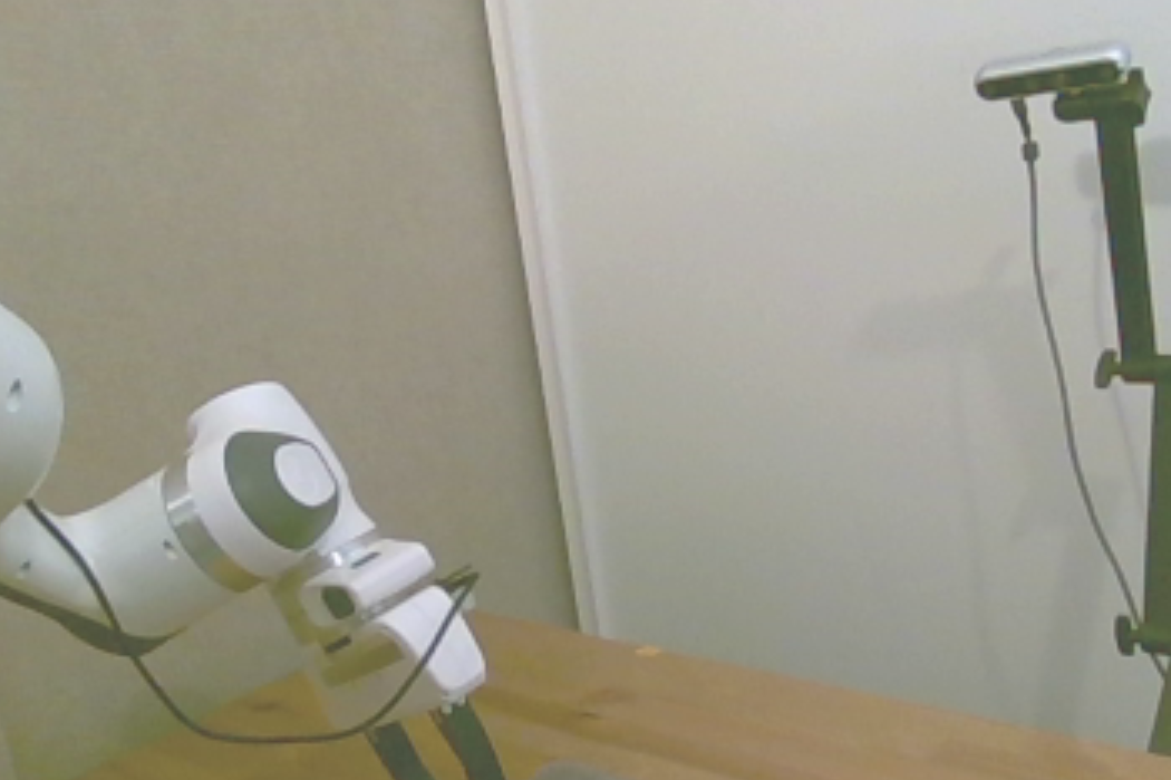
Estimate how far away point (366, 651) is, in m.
0.914
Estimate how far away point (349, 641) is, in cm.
90.5
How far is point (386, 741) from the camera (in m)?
0.963
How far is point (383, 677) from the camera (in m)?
0.907
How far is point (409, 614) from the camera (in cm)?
85.6
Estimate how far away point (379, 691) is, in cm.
91.9
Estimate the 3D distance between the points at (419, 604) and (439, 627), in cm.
2.0
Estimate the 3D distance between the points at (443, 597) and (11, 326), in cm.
33.6
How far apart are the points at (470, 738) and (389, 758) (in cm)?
10.9
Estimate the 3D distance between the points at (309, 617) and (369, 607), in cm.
6.6
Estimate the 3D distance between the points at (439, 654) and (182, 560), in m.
0.170
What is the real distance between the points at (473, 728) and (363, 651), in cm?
9.6
